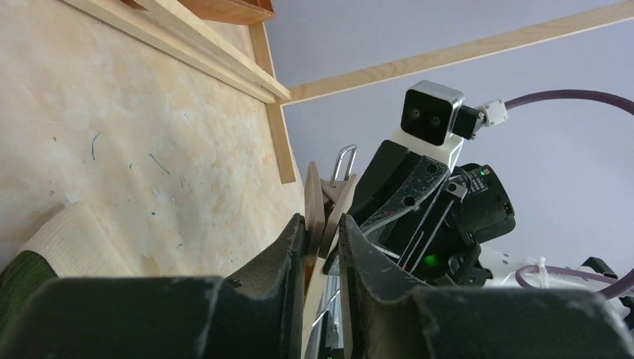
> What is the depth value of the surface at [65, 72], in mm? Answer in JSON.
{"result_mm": 178}
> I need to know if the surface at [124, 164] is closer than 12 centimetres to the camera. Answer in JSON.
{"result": false}
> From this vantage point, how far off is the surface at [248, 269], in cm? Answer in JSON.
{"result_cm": 8.4}
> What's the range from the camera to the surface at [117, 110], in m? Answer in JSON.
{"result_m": 0.210}
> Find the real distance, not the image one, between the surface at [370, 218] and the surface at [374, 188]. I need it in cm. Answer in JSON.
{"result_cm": 3.2}
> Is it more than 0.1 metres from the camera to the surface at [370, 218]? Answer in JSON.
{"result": true}
